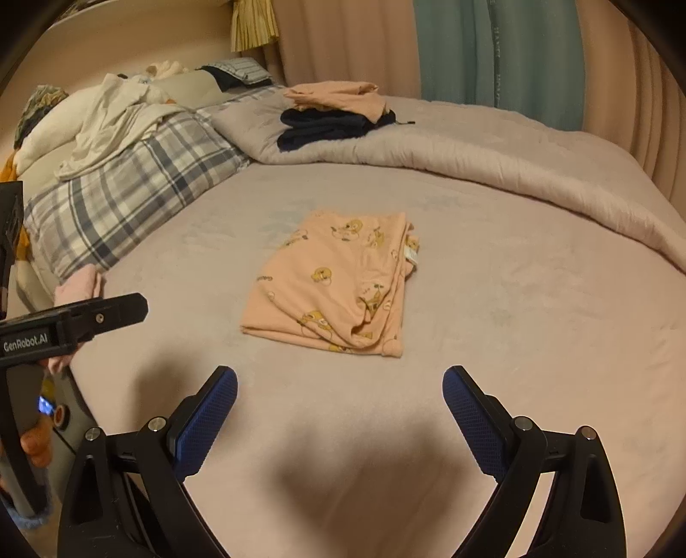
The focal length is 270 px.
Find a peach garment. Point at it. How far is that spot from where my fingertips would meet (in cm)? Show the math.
Where the fingertips would meet: at (343, 366), depth ≈ 12.9 cm
Peach garment: at (329, 289), depth ≈ 27.8 cm
Forward = object depth - fingertip depth = 27.8 - 12.9 = 14.9 cm
Right of the fingertips ≈ -1.3 cm
Down from the fingertips ≈ -4.1 cm
Distance = √(forward² + right² + down²) = √(14.9² + (-1.3)² + (-4.1)²) = 15.5 cm
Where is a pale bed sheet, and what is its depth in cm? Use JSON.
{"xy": [334, 454], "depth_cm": 18.9}
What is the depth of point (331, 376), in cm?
24.3
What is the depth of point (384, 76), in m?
0.98
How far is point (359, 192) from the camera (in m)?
0.51
